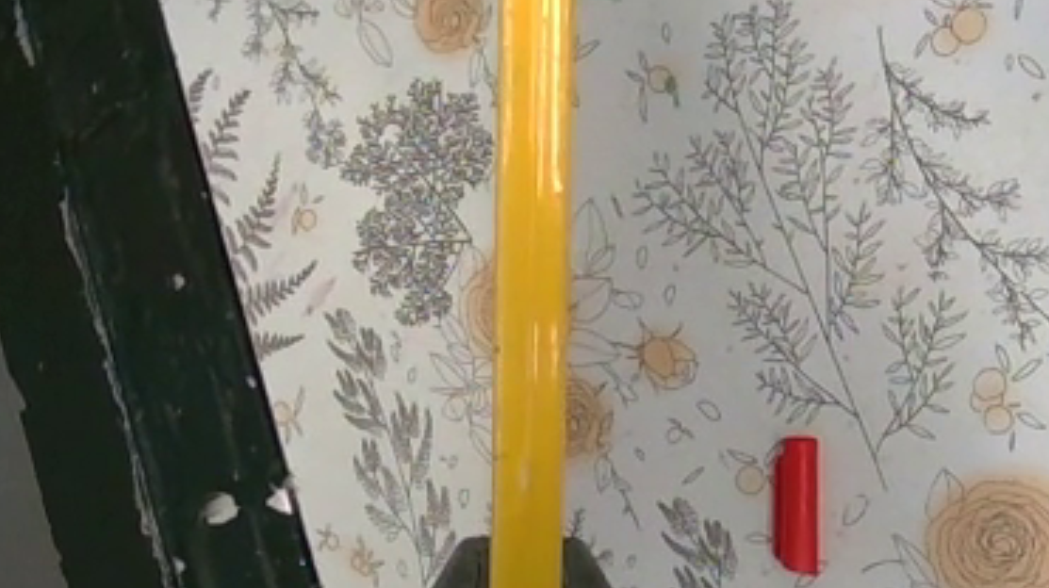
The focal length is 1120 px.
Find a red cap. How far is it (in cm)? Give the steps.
Location: (795, 507)
Endpoints: (797, 436), (797, 575)
Size in the image = 575 − 436 = 139 px
Actual size ≈ 4.3 cm
Depth = focal length × actual size / size in the image = 1120 × 4.3 / 139 = 34.6 cm
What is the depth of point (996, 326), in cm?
32.4
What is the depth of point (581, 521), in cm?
37.6
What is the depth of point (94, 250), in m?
0.451
